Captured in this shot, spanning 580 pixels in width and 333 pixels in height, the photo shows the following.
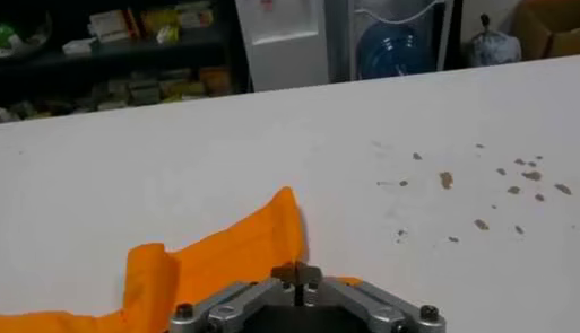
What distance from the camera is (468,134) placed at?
29.9 cm

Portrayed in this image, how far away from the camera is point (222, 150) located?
1.070 feet

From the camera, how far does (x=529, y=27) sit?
1.499 meters

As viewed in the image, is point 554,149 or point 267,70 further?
point 267,70

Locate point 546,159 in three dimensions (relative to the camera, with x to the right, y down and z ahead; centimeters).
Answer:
(18.1, -0.5, 26.7)

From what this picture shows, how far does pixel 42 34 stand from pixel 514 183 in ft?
6.186

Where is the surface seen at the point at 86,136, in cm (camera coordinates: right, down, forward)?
(-21.3, -3.2, 37.9)

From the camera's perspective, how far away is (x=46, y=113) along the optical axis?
1.772m

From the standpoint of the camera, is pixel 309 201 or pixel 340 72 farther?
pixel 340 72

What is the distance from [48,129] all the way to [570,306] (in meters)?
0.476

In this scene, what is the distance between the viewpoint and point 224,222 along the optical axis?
26.1 centimetres

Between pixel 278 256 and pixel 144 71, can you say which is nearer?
pixel 278 256

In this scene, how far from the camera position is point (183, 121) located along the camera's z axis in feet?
1.224

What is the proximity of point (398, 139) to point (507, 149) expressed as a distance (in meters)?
0.078

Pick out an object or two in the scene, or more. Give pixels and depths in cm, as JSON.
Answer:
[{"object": "orange cloth", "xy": [215, 256], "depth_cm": 23.6}]

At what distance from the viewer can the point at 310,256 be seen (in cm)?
23.1

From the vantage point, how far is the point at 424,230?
9.22 inches

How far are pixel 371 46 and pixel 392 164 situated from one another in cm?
130.3
